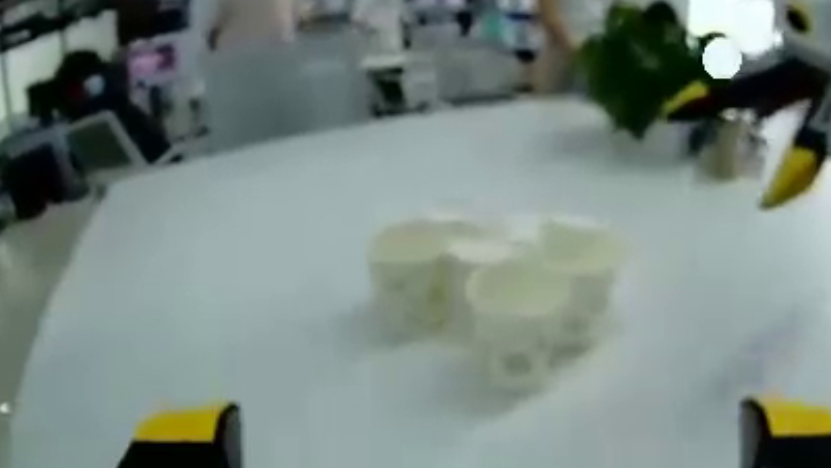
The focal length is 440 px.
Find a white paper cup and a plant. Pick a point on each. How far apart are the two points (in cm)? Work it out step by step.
White paper cup: pixel (514, 299), depth: about 30.4 cm
Plant: pixel (645, 56), depth: about 69.4 cm
Difference across the image: about 42.7 cm
Depth difference = 69.4 - 30.4 = 39.0 cm
Distance = sqrt(difference across the image^2 + depth difference^2) = sqrt(42.7^2 + 39.0^2) = 57.8 cm
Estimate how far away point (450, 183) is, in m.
0.723
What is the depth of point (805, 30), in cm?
23.2
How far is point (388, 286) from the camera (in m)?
0.351
